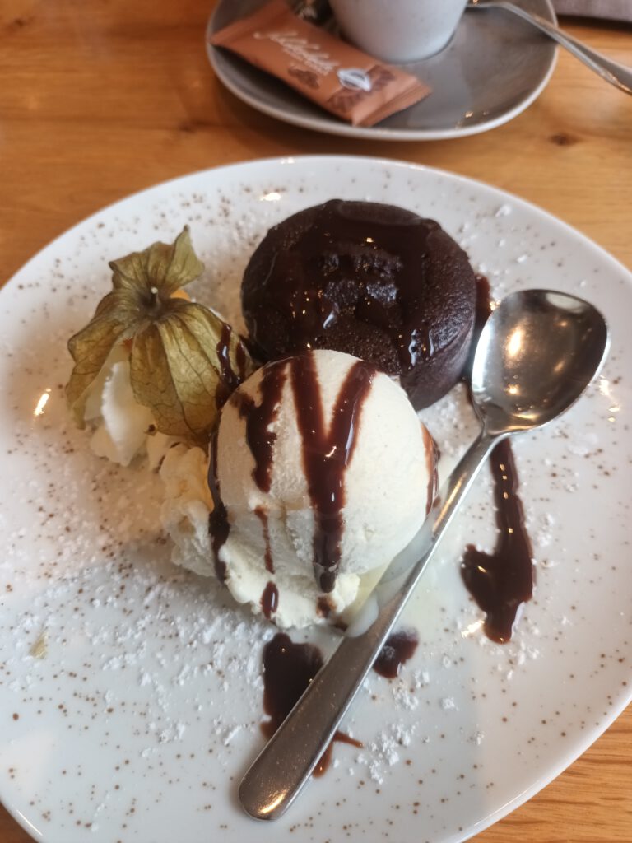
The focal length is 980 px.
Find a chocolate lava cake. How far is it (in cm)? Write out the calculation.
Position in the image: (364, 293)
Edge pixels: (250, 259), (472, 323)
Size in the image = sqrt((472 - 250)^2 + (323 - 259)^2) = 231 px
True size: about 6.9 cm
Distance from the camera = focal length * true size / size in the image = 980 * 6.9 / 231 = 29.3 cm
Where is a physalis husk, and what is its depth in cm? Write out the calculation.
Position in the image: (162, 342)
Edge pixels: (127, 256), (202, 440)
Size in the image = sqrt((202 - 127)^2 + (440 - 256)^2) = 199 px
True size: about 5.5 cm
Distance from the camera = focal length * true size / size in the image = 980 * 5.5 / 199 = 27.1 cm
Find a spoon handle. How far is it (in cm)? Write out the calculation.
Position in the image: (350, 659)
Edge pixels: (253, 814), (489, 433)
Size in the image = sqrt((489 - 253)^2 + (814 - 433)^2) = 448 px
True size: about 11.2 cm
Distance from the camera = focal length * true size / size in the image = 980 * 11.2 / 448 = 24.5 cm
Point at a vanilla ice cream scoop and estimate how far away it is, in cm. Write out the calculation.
Position in the image: (315, 485)
Edge pixels: (275, 621), (353, 358)
Size in the image = sqrt((353 - 275)^2 + (621 - 358)^2) = 274 px
True size: about 7.1 cm
Distance from the camera = focal length * true size / size in the image = 980 * 7.1 / 274 = 25.4 cm
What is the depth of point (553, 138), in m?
0.384
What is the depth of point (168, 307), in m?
0.274
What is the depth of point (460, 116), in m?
0.369
